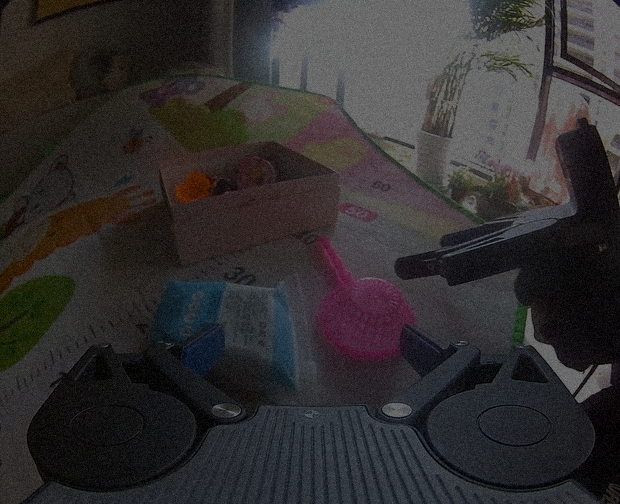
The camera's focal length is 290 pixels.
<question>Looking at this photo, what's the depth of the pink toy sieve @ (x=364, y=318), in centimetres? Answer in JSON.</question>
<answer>{"answer_cm": 21.2}</answer>
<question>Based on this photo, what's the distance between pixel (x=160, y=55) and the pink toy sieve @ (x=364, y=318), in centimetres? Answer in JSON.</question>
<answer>{"answer_cm": 152.0}</answer>
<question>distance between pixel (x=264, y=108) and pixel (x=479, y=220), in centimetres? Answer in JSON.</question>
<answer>{"answer_cm": 51.7}</answer>
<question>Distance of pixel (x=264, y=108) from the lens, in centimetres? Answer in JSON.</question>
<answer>{"answer_cm": 60.7}</answer>
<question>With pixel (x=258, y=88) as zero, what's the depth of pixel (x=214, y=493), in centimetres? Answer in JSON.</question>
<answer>{"answer_cm": -58.4}</answer>
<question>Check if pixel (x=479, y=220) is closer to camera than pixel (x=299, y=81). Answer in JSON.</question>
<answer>{"answer": true}</answer>
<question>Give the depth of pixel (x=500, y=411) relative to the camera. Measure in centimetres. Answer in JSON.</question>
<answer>{"answer_cm": 5.3}</answer>
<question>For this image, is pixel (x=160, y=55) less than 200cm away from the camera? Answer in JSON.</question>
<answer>{"answer": true}</answer>
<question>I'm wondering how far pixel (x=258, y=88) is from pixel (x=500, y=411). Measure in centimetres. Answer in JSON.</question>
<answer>{"answer_cm": 74.4}</answer>
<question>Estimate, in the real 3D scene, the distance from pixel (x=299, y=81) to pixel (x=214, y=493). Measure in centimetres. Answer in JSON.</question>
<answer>{"answer_cm": 371.1}</answer>
